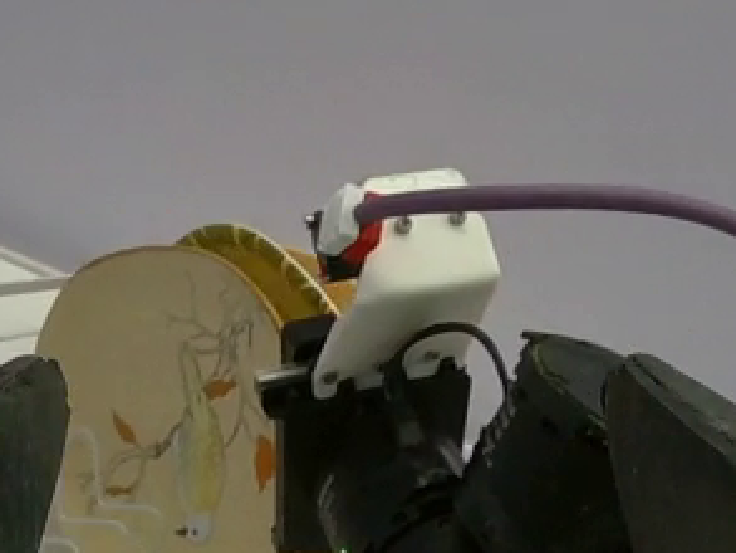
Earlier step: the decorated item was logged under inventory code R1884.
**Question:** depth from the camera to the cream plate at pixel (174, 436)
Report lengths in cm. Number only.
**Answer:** 49.7

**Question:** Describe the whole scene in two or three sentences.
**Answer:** A white bracket with a purple cable sits on a dark mechanical part, against a plain greyish wall. To its left is a cream, rounded item decorated with a bird and orange leaves, with a yellowish curved item with a patterned rim behind it. Dark finger-like parts show at the lower left and right edges.

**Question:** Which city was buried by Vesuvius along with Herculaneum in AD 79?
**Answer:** Pompeii was buried by the eruption.

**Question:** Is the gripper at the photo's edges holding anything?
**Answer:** The dark fingers at the edges don't clearly appear to be holding anything.

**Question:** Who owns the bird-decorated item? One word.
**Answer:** Unknown

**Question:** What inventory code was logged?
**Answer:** The logged inventory code was R1884.

